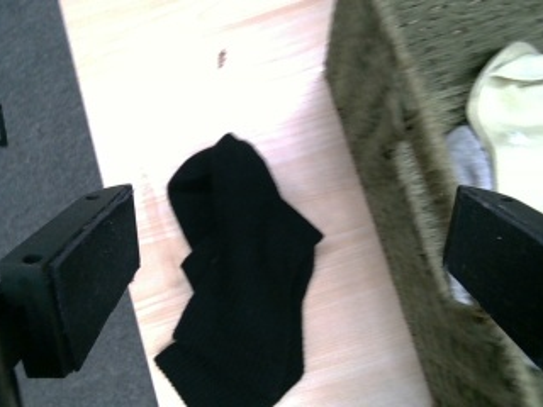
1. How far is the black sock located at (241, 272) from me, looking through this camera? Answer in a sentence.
The z-distance from the camera to the black sock located at (241, 272) is 0.238 m.
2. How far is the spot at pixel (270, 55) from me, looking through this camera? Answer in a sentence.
The z-distance from the camera to the spot at pixel (270, 55) is 0.271 m.
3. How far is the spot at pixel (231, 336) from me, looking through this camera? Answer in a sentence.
The z-distance from the camera to the spot at pixel (231, 336) is 0.235 m.
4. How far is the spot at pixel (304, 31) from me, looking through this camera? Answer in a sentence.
The z-distance from the camera to the spot at pixel (304, 31) is 0.273 m.
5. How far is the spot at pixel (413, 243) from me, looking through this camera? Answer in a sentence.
The z-distance from the camera to the spot at pixel (413, 243) is 0.196 m.
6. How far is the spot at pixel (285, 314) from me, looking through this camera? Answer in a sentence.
The z-distance from the camera to the spot at pixel (285, 314) is 0.240 m.
